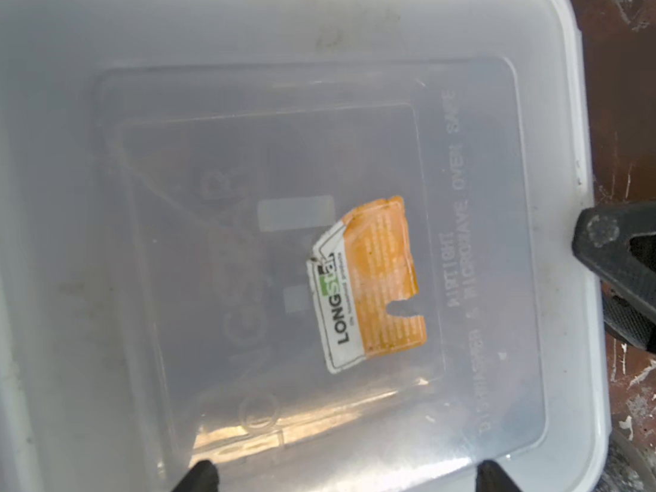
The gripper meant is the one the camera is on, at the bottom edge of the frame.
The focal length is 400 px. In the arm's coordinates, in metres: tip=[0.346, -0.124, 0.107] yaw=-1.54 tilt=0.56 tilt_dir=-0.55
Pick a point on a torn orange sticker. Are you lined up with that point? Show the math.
Torn orange sticker: at (354, 319)
Going straight down, the gripper lands at: (282, 371)
Error right in the picture ≈ 0.018 m
Error up in the picture ≈ 0.028 m
Picture right, in the arm's axes = (cos(yaw), sin(yaw)) = (cos(-1.54), sin(-1.54)) = (0.031, -1.000)
Picture up, in the arm's axes = (-sin(yaw), cos(yaw)) = (1.000, 0.031)
Move = error right × picture right + error up × picture up = 0.018 × (0.031, -1.000) + 0.028 × (1.000, 0.031) = (0.029, -0.017) m
Goal = tip + move = (0.346, -0.124) + (0.029, -0.017) = (0.375, -0.141) m
Length of the move = √(0.029² + (-0.017)²) = 0.034 m
Lined up (within 0.02 m)? 0.034 ≥ 0.02, so no
